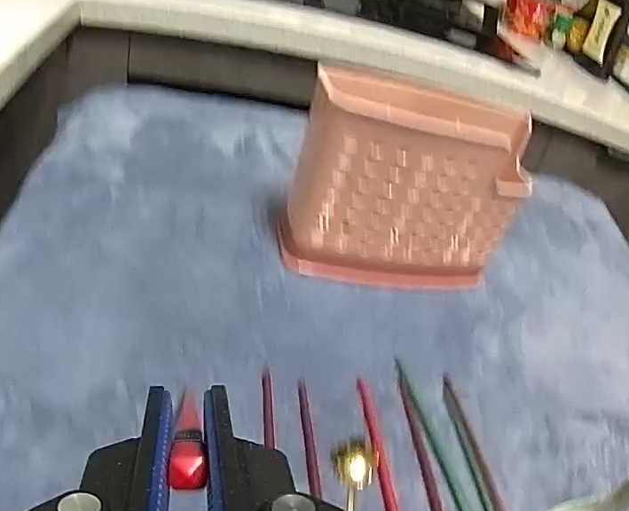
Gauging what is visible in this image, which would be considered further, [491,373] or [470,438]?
[491,373]

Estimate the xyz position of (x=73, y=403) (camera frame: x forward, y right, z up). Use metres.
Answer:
(0.292, -0.140, -0.089)

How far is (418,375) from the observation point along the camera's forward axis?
38.7cm

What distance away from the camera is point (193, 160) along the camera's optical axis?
504mm

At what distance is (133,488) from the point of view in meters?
0.077

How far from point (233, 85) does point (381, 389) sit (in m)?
0.571

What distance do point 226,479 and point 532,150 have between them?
0.949 meters

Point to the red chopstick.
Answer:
(187, 467)

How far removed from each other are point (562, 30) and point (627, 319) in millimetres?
921

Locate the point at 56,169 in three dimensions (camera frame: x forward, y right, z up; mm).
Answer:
(441, -226, 78)

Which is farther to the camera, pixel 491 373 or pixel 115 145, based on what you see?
pixel 115 145

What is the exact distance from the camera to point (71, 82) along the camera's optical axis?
75.4cm

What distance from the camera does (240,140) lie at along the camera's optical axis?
21.72 inches

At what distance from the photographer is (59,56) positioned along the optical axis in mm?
673

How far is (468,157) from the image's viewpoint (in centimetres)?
37.7

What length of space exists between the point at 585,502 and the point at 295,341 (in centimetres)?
25.0

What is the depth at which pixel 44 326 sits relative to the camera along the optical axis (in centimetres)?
32.3

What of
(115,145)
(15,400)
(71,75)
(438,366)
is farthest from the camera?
(71,75)
